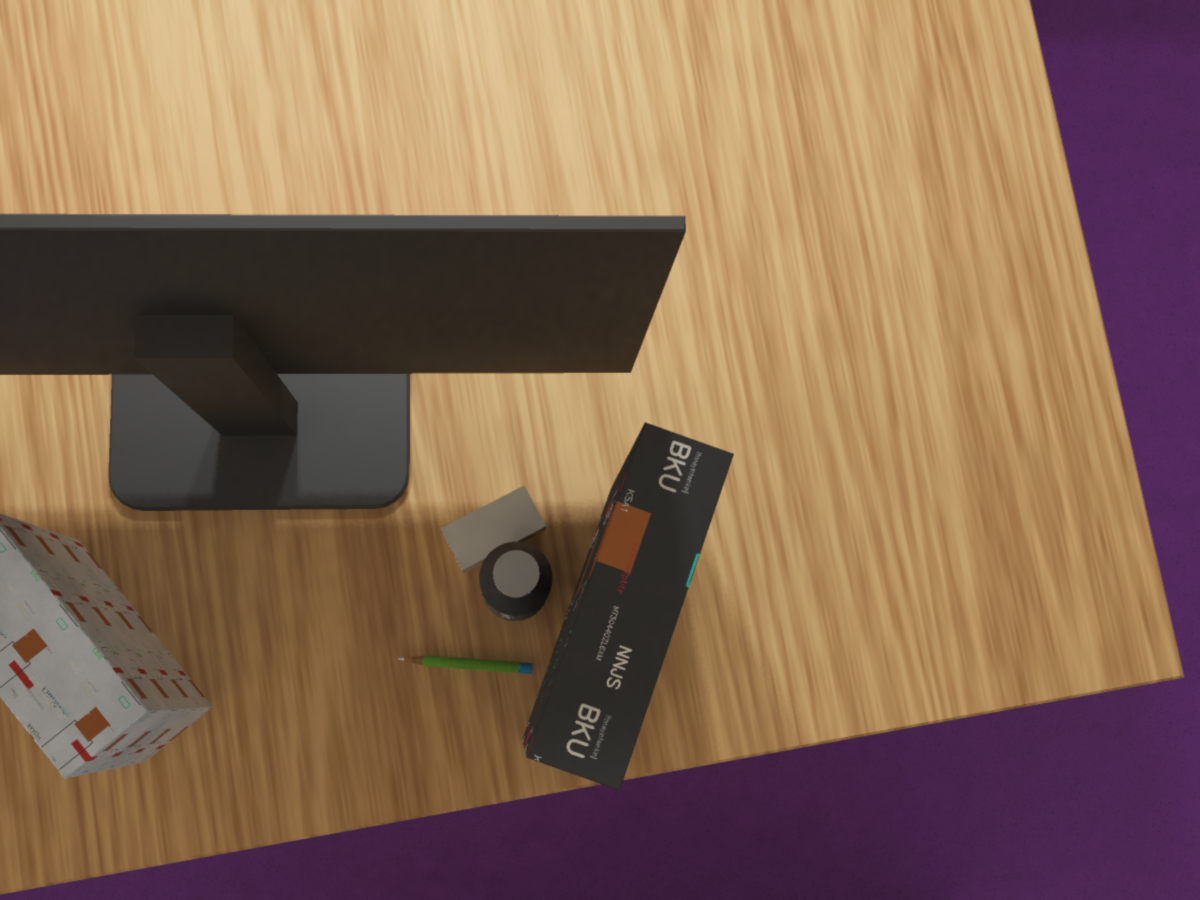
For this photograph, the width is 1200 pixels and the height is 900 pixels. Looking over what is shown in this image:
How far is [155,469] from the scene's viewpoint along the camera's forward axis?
112.1cm

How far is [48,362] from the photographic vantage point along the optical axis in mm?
992

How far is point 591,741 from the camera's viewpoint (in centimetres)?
83.0

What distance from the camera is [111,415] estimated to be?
3.693ft

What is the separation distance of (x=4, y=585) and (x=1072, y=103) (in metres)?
1.723

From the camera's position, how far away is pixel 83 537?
3.674ft

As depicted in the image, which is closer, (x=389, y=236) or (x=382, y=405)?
(x=389, y=236)

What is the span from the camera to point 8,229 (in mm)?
708

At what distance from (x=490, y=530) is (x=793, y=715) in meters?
0.264

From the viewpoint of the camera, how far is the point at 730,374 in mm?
1168

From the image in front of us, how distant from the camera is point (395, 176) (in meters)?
1.176

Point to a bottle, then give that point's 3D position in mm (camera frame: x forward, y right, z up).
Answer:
[515,580], at (990, -55, -85)

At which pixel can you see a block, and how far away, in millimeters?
(493, 527), 1107 millimeters

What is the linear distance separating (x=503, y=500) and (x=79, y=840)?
0.387 metres

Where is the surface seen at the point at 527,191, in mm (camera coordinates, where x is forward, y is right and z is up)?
(1181, -56, 200)

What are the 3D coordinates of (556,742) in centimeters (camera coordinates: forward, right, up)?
(82.8, -2.4, -15.9)

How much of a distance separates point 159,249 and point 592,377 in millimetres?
469

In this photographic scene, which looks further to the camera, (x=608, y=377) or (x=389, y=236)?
(x=608, y=377)

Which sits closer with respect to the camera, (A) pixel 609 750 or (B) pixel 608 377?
(A) pixel 609 750
